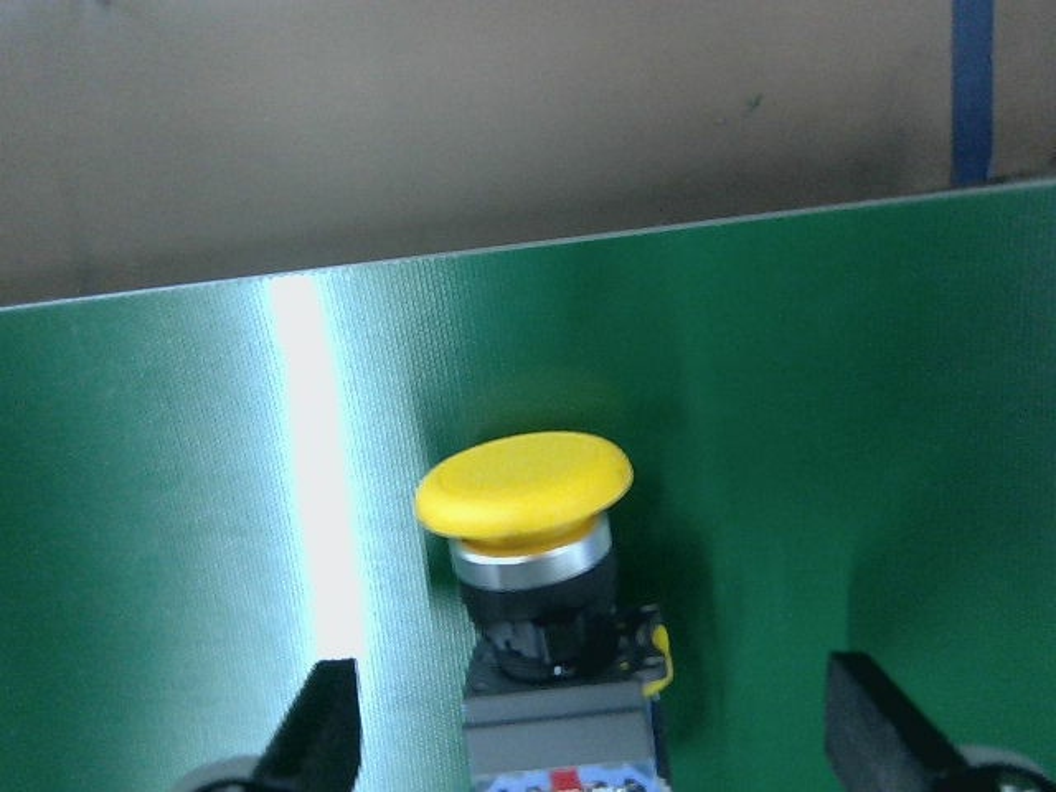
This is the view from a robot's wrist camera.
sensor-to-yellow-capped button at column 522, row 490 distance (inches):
5.3
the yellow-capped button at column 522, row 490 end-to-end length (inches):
1.6
